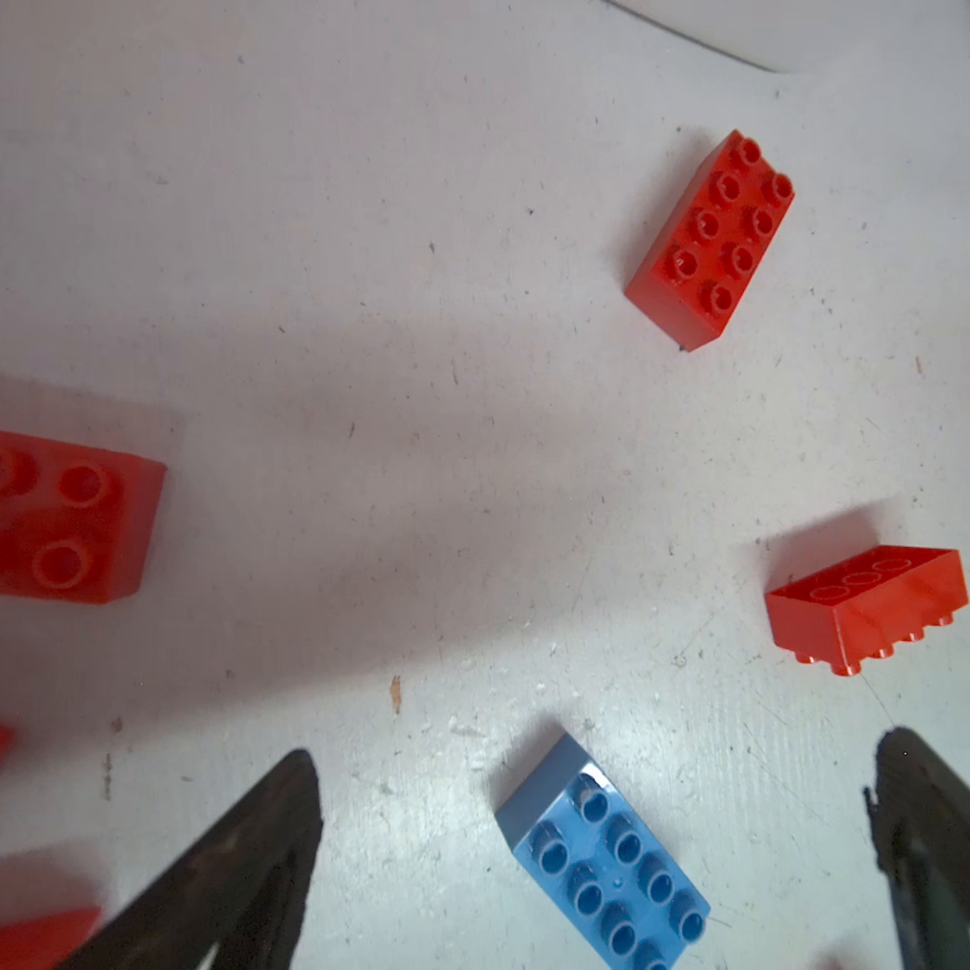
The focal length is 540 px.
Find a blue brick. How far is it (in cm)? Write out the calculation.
Pixel: (605, 866)
Edge pixels: (555, 904), (648, 827)
Apparent span = √((648 − 555)² + (904 − 827)²) = 121 px
Physical span ≈ 3.2 cm
Distance = focal length × physical span ÷ apparent span = 540 × 3.2 ÷ 121 = 14.3 cm
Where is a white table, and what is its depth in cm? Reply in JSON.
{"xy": [359, 336], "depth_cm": 15.9}
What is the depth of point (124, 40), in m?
0.14
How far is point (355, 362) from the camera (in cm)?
15.8
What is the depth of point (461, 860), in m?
0.16
